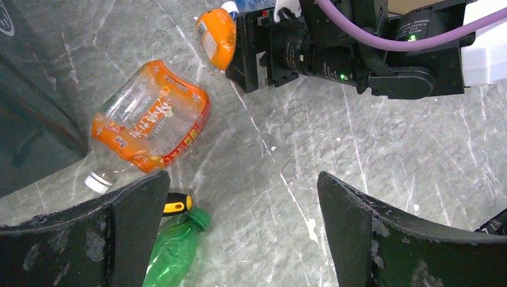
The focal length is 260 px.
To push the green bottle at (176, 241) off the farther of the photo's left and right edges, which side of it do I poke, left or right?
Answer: left
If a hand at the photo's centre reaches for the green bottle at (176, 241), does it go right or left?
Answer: left
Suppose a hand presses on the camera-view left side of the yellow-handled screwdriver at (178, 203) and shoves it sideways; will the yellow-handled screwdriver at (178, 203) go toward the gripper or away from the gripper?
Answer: toward the gripper
